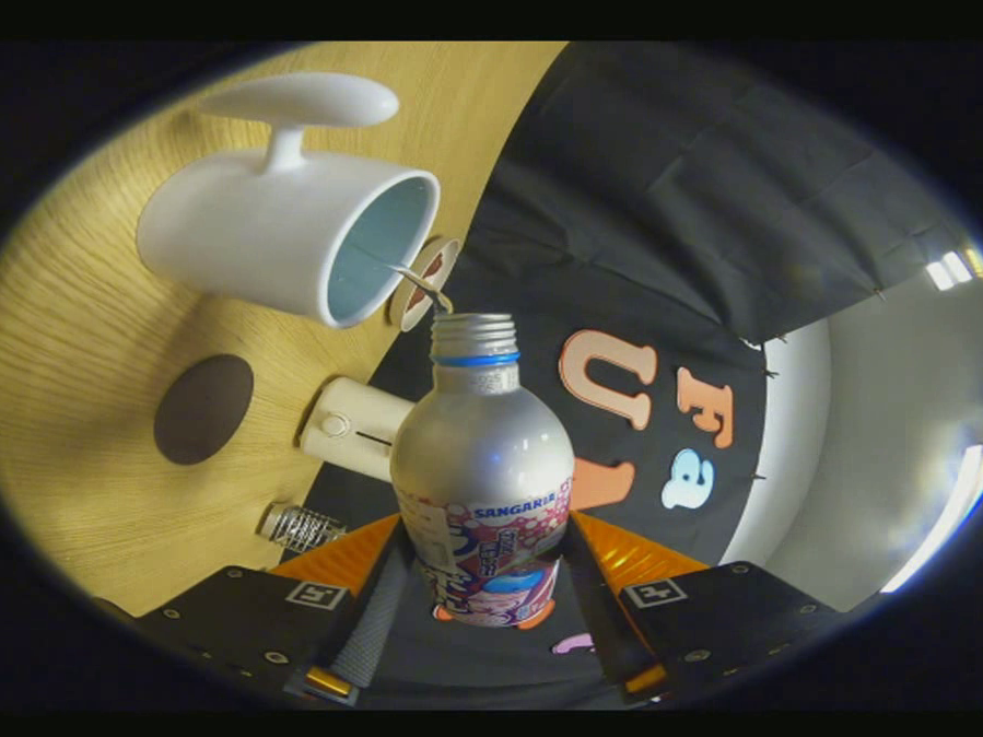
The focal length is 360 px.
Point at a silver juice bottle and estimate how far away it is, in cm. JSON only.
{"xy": [480, 451], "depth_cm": 10.2}
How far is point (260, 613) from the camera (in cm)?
5.7
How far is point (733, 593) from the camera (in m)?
0.060
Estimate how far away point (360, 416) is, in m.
0.452
